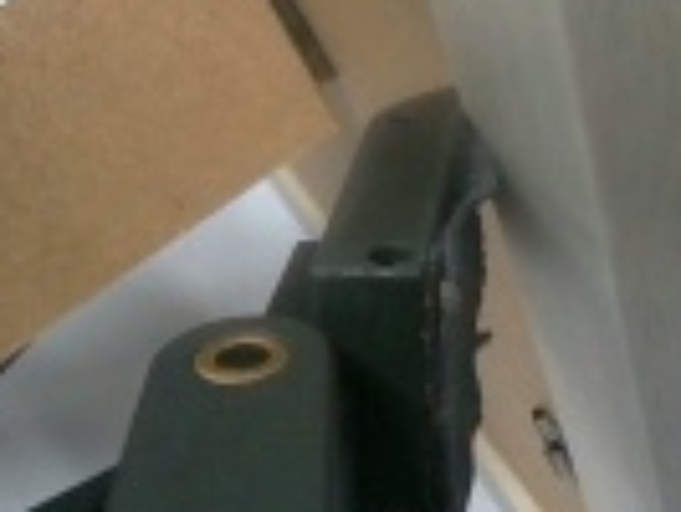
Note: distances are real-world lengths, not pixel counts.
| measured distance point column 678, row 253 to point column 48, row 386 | 246 mm. |
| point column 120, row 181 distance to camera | 220 mm. |
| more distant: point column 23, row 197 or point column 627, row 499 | Point column 23, row 197. |
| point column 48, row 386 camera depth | 309 mm. |
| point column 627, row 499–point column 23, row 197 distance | 134 mm. |
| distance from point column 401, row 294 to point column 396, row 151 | 20 mm. |
